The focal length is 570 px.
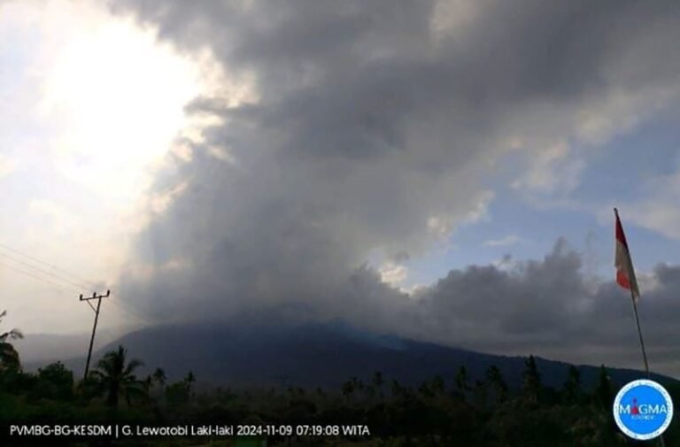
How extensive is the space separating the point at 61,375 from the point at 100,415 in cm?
3166

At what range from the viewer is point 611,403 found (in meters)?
63.5

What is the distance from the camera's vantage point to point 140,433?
2226 inches

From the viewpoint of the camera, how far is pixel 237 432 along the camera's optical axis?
70750 millimetres

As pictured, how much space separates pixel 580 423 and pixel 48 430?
6170 centimetres

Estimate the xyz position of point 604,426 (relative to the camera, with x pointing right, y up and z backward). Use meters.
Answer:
(29.67, -22.76, -63.47)

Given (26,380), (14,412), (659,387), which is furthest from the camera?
(26,380)

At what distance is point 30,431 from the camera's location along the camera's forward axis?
45250 mm

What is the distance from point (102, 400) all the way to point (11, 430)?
13.1 metres

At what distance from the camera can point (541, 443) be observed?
74188mm

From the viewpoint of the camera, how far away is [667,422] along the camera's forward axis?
16.3m

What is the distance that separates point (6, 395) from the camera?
5047 centimetres

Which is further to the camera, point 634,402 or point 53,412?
point 53,412

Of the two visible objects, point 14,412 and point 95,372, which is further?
point 95,372

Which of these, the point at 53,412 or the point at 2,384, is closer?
the point at 53,412

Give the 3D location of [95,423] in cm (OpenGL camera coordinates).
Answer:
(-2215, -1810, -5116)

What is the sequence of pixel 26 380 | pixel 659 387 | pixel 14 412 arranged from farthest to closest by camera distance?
pixel 26 380 → pixel 14 412 → pixel 659 387

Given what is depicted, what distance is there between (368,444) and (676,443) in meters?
35.6

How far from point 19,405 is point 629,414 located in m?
48.3

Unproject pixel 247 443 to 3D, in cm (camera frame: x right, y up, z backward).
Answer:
(-627, -1494, -3831)

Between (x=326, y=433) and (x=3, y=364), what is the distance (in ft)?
137

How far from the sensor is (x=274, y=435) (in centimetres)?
7300

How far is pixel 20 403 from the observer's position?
164 feet
